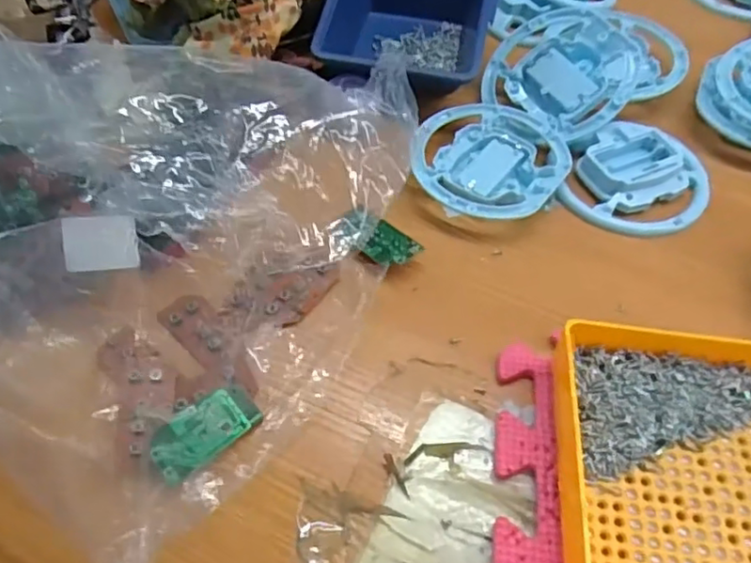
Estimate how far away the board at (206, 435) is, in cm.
32.8
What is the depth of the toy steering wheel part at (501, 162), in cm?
42.5
